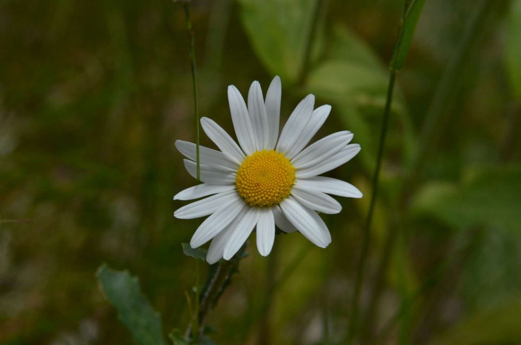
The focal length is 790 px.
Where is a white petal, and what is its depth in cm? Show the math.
Location: (273, 110)
Endpoints: (272, 149), (275, 76)
Size in the image = √((275 - 272)² + (149 - 76)²) = 73 px
True size ≈ 1.8 cm
Distance from the camera = focal length × true size / size in the image = 790 × 1.8 / 73 = 19.5 cm
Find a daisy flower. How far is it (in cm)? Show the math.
Location: (265, 174)
Endpoints: (190, 242), (330, 110)
Size in the image = √((330 - 190)² + (242 - 110)²) = 192 px
True size ≈ 4.7 cm
Distance from the camera = focal length × true size / size in the image = 790 × 4.7 / 192 = 19.3 cm
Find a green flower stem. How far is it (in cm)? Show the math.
Location: (217, 285)
Endpoints: (197, 332), (245, 243)
Size in the image = √((245 - 197)² + (332 - 243)²) = 101 px
True size ≈ 2.5 cm
Distance from the camera = focal length × true size / size in the image = 790 × 2.5 / 101 = 19.6 cm
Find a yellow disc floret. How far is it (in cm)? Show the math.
Location: (265, 178)
Endpoints: (240, 195), (289, 161)
Size in the image = √((289 - 240)² + (195 - 161)²) = 60 px
True size ≈ 1.4 cm
Distance from the camera = focal length × true size / size in the image = 790 × 1.4 / 60 = 18.4 cm
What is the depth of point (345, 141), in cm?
18.8
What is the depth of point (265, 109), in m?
0.19
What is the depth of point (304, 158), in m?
0.20
